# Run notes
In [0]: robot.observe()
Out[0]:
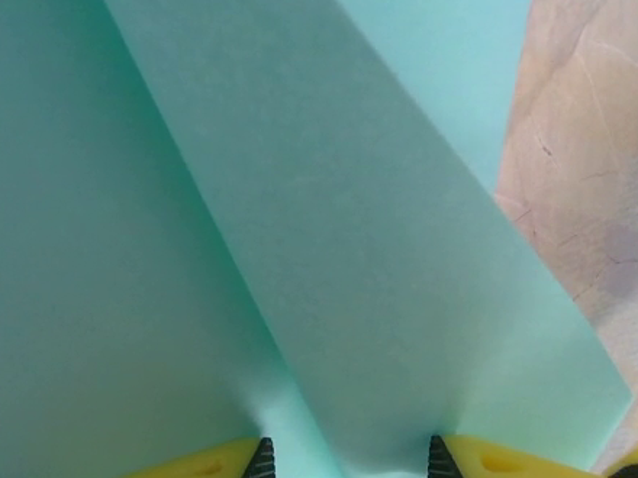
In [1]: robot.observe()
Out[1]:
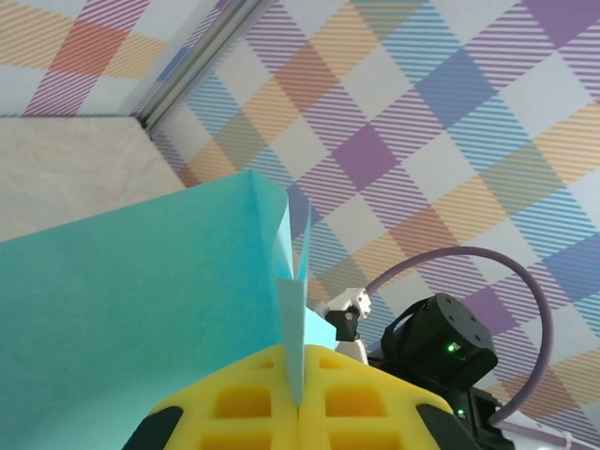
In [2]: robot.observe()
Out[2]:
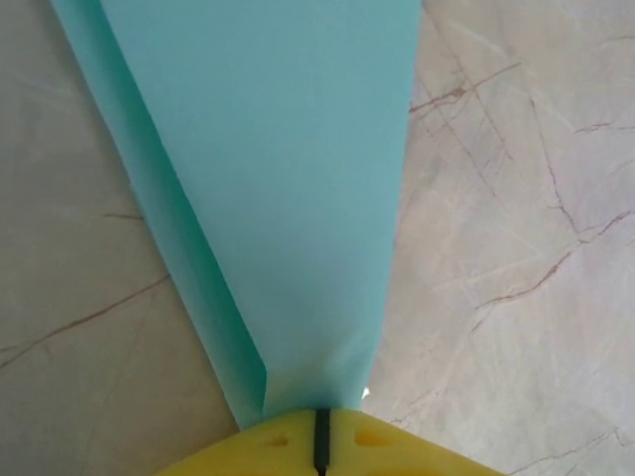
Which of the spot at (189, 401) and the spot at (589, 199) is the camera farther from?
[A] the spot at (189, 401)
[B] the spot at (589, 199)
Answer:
B
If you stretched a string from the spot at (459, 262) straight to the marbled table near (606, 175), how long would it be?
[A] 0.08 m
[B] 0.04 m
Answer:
B
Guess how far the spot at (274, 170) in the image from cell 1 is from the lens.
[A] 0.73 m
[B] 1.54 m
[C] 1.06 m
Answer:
A
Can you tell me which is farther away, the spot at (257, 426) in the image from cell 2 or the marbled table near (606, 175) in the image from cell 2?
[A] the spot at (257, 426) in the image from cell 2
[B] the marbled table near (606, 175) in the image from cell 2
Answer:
B
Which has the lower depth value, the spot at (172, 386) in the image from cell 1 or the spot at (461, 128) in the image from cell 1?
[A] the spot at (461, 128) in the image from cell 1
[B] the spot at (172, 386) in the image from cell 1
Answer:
B
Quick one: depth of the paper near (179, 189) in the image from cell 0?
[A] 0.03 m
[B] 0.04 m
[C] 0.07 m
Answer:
C
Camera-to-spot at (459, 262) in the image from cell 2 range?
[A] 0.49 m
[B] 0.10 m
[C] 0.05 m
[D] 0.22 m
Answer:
B
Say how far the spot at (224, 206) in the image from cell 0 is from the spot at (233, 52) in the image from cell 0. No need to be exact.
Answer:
0.02 m
